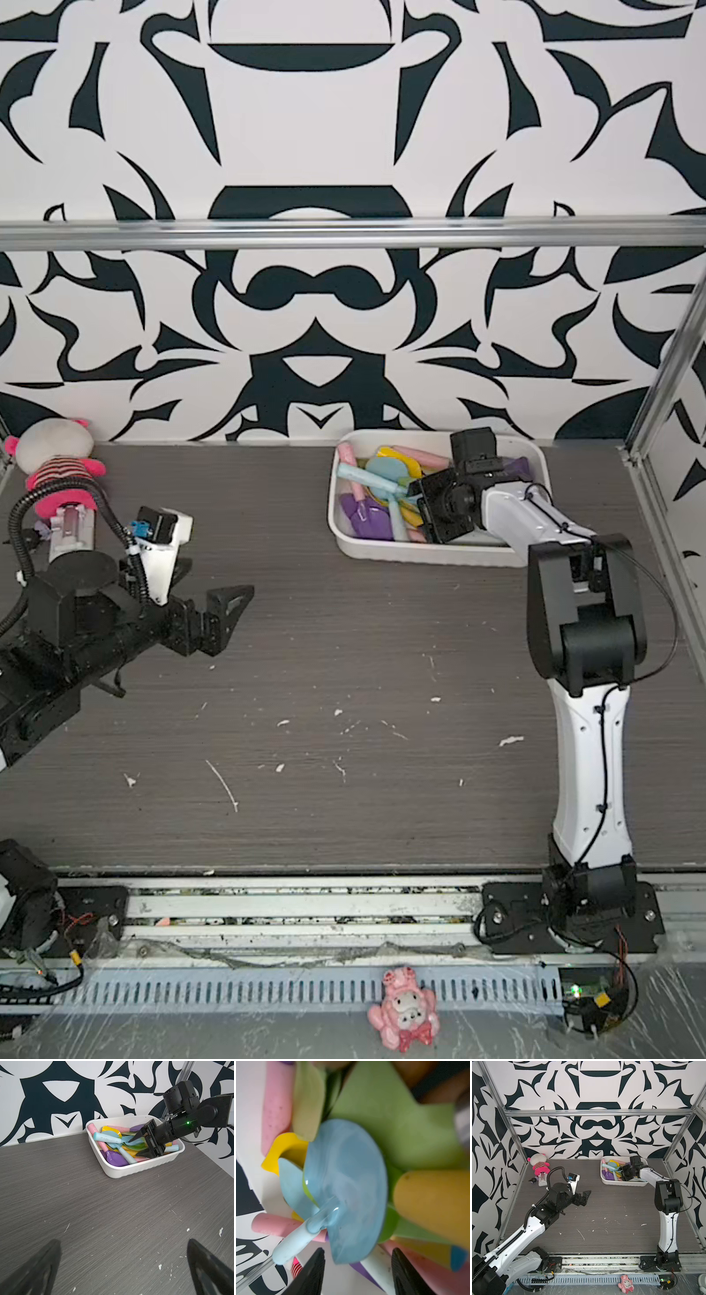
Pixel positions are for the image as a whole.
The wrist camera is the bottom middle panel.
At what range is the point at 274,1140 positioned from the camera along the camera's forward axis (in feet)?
0.39

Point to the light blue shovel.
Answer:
[346,1190]

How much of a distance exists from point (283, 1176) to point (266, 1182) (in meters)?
0.07

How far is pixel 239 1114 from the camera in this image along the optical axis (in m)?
0.12

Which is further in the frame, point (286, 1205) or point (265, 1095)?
point (286, 1205)

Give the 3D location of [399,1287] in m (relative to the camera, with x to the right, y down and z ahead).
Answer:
(0.029, 0.062, 0.078)

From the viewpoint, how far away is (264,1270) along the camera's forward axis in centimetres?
65.1

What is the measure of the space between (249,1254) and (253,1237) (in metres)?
0.12

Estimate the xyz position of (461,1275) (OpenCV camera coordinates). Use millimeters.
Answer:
(60, 50, 68)

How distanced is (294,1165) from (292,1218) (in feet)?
0.32

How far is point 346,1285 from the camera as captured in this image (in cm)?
18.4

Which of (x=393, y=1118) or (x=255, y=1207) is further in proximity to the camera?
(x=255, y=1207)

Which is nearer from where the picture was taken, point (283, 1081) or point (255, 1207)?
point (283, 1081)

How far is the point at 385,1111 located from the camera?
4.8cm

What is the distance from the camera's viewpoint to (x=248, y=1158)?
15.9cm

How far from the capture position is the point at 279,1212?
198mm

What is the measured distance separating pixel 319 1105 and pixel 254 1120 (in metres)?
0.10

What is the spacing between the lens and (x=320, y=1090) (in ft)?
0.21
